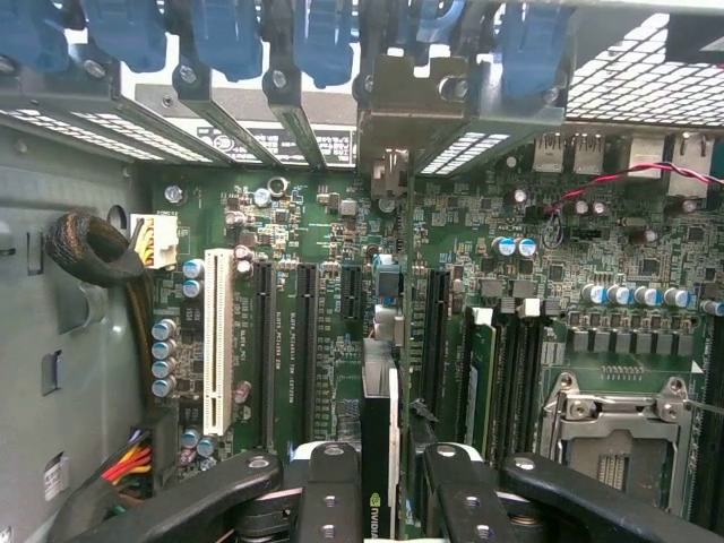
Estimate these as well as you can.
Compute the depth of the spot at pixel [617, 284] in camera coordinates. Measured from the camera, the spot at pixel [617, 284] is 8.4 inches away.
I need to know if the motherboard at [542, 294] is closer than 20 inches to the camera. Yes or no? Yes
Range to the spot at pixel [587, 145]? The picture puts the spot at pixel [587, 145] at a depth of 7.6 inches.
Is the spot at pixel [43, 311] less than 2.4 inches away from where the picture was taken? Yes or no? No
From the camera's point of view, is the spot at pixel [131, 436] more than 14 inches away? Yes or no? No
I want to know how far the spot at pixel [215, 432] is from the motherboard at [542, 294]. The 3D distance between the spot at pixel [215, 432] and the motherboard at [542, 294] comes to 6.6 inches.
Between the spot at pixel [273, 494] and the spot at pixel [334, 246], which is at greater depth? Between the spot at pixel [273, 494] and the spot at pixel [334, 246], the object deeper in the scene is the spot at pixel [334, 246].
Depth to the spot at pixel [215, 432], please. The range from the camera to the spot at pixel [215, 432] is 8.1 inches.
